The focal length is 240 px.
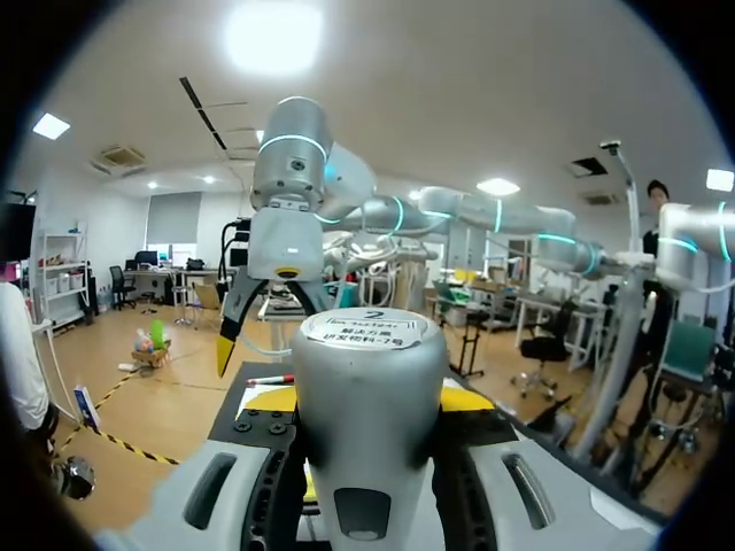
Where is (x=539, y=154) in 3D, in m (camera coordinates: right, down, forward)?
(2.110, -1.661, 2.237)

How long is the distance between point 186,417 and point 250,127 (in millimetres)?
3007

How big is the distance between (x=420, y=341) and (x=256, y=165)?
30.3cm

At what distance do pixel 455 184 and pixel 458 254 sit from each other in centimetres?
157.7

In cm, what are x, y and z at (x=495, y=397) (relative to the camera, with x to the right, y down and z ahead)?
(109.9, 102.4, 182.7)

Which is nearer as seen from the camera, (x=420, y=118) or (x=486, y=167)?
(x=420, y=118)

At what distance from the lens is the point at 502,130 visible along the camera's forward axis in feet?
6.571

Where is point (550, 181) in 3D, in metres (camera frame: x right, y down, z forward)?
(2.828, -1.640, 2.870)

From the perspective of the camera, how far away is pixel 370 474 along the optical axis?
0.064 meters

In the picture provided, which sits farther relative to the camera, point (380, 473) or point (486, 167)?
point (486, 167)

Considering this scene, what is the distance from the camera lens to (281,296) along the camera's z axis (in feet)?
5.334

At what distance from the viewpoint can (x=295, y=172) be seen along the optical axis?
0.250m

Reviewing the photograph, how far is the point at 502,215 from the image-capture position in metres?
0.617

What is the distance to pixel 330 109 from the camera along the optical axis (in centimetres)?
202.5

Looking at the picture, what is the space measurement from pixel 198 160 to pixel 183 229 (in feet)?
6.555

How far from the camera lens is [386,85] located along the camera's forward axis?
5.276 feet

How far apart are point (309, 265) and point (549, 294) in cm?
404.8

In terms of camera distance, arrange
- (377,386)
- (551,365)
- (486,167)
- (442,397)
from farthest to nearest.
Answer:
(486,167), (551,365), (442,397), (377,386)

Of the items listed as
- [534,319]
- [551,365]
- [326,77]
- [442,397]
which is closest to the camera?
[442,397]

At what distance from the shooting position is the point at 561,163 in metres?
2.222

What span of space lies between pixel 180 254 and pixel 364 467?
5.803m

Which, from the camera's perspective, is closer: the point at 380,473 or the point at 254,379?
the point at 380,473

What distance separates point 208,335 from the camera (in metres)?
2.724
